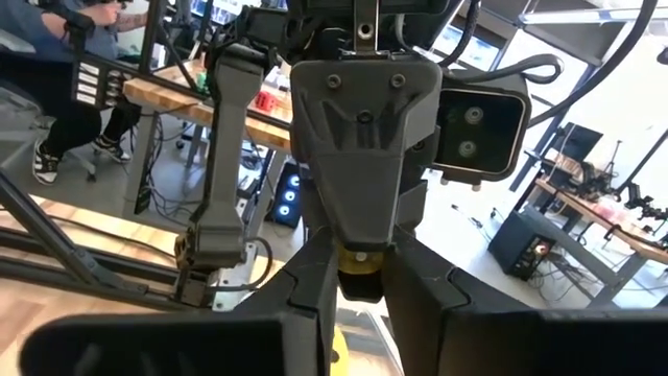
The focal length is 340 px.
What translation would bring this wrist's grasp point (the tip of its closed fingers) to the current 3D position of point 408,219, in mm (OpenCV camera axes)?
(26, -2, 52)

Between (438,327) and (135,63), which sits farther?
(135,63)

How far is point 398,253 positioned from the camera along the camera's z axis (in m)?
0.085

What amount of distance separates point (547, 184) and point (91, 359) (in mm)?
4044

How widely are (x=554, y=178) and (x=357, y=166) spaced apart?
164.49 inches

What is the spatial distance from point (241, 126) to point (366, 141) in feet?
1.297

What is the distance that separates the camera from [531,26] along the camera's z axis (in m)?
4.381

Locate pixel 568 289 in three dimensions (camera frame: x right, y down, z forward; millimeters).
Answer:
(2068, 916, 2939)

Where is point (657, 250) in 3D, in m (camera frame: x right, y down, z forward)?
(2.325, 0.466, 2.402)

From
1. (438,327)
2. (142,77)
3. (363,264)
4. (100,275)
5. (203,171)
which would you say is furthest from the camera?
(203,171)

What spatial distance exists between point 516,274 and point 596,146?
1692 millimetres

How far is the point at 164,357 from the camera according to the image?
0.034 meters

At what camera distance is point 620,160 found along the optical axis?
3609mm

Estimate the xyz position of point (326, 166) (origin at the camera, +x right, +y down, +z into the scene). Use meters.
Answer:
(-0.002, -0.006, 0.107)

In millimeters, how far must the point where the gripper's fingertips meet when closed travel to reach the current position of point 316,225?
30

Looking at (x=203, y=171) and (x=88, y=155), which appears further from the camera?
(x=203, y=171)

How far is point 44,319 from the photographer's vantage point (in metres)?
0.429

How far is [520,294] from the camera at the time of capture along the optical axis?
2.856 meters

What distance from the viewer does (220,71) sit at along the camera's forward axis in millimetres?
450

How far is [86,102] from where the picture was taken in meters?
1.422

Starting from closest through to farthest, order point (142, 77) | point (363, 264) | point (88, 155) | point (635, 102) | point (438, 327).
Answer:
point (438, 327) → point (363, 264) → point (142, 77) → point (88, 155) → point (635, 102)

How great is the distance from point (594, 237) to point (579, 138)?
1.142 meters

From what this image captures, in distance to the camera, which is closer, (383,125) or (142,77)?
(383,125)

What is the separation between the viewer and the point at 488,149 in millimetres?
174

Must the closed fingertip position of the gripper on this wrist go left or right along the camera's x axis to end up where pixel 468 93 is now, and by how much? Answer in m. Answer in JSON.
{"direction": "right", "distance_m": 0.057}

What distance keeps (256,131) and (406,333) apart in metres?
1.420

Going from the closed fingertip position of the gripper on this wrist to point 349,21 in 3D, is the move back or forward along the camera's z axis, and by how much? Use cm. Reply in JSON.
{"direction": "forward", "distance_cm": 3.1}
